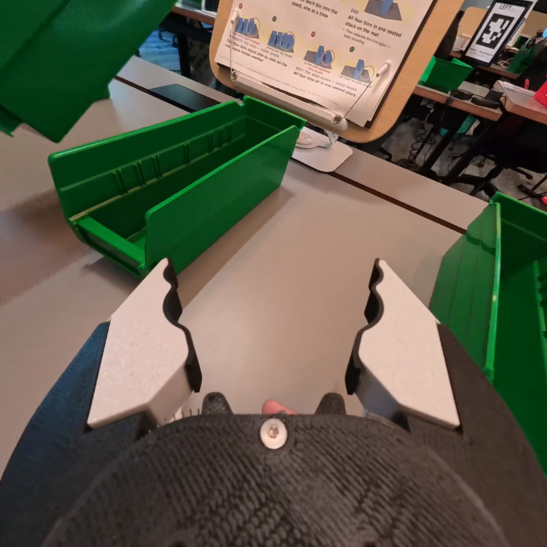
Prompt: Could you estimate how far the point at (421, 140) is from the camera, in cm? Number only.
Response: 254.4

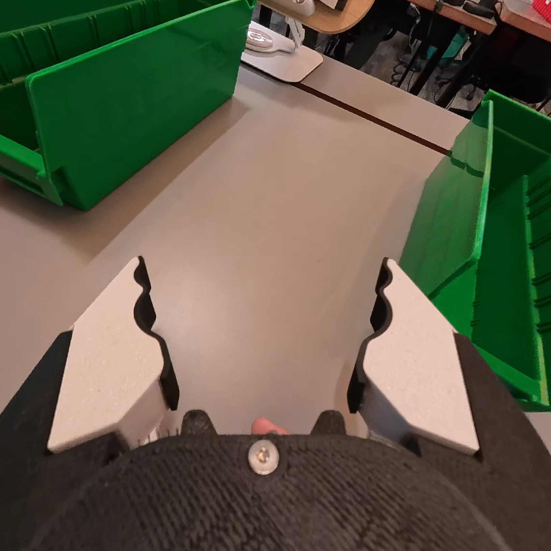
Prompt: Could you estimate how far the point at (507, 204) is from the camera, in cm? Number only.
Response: 31.5

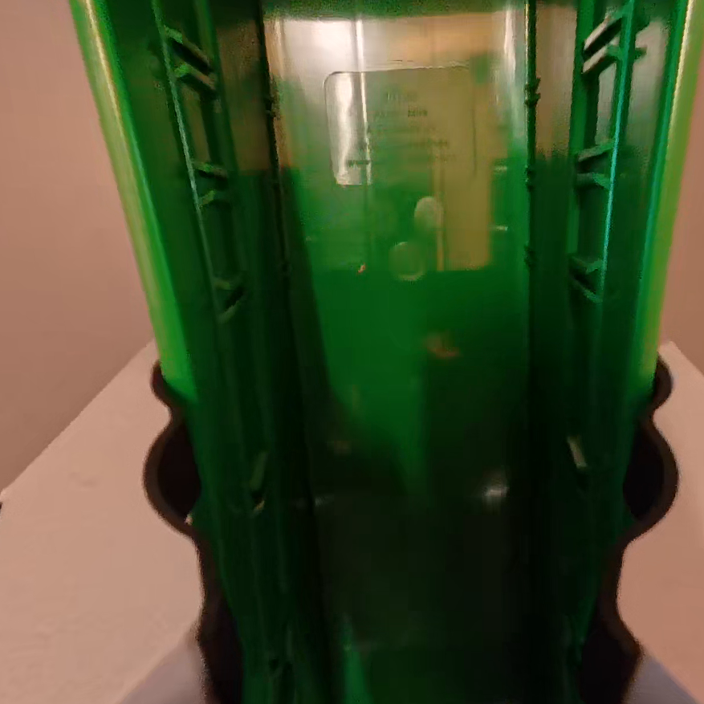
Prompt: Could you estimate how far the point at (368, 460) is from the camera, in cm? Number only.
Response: 19.6

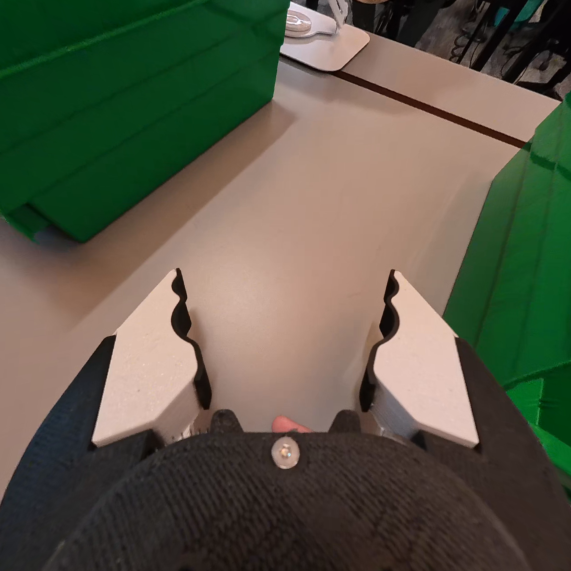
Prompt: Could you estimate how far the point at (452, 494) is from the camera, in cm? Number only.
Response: 4.4

